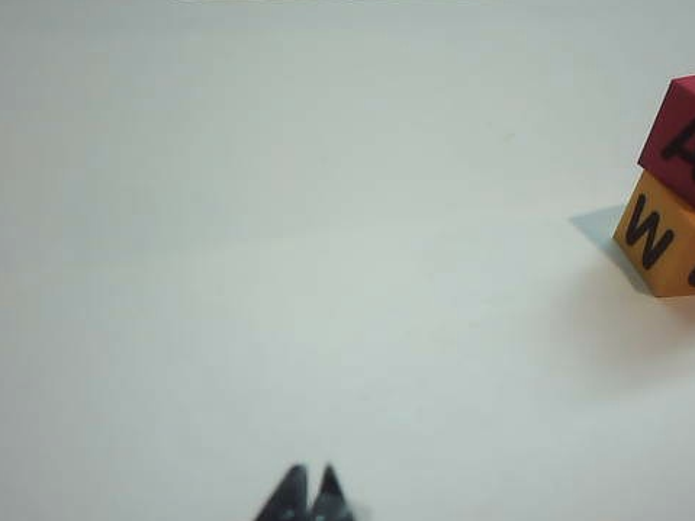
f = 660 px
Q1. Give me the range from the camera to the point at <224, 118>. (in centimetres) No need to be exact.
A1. I'd estimate 44 centimetres.

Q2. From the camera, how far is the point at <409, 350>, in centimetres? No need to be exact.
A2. The camera is 31 centimetres from the point at <409, 350>.

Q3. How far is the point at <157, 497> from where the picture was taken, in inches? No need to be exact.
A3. Roughly 10 inches.

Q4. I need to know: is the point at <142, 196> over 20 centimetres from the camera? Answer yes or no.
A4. Yes

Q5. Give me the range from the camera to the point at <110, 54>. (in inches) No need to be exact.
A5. Depth: 19 inches.

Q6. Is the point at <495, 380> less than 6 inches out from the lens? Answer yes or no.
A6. No

